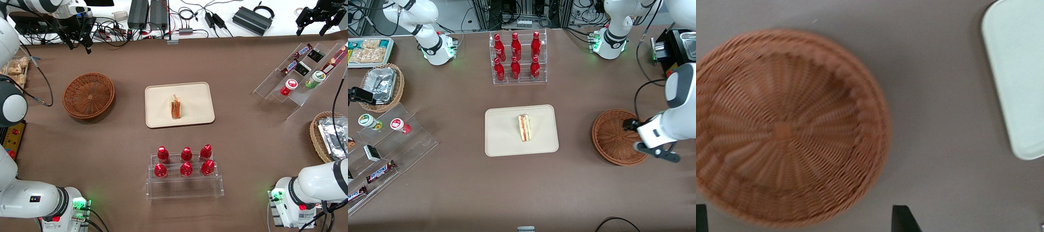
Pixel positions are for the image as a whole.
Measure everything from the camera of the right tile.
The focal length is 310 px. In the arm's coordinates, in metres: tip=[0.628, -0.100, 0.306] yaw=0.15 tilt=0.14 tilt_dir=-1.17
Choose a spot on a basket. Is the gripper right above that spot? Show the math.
Basket: at (781, 129)
Where the gripper would land: (807, 84)
Gap right in the picture ≈ -0.042 m
Gap up in the picture ≈ -0.068 m
Picture right, in the arm's axes = (cos(yaw), sin(yaw)) = (cos(0.15), sin(0.15)) = (0.989, 0.149)
Picture up, in the arm's axes = (-sin(yaw), cos(yaw)) = (-0.149, 0.989)
Move = gap right × picture right + gap up × picture up = -0.042 × (0.989, 0.149) + (-0.068) × (-0.149, 0.989) = (-0.031, -0.074) m
New position = tip + move = (0.628, -0.100) + (-0.031, -0.074) = (0.597, -0.174) m
Length of the move = √((-0.031)² + (-0.074)²) = 0.080 m
Lined up (within 0.02 m)? 0.080 ≥ 0.02, so no
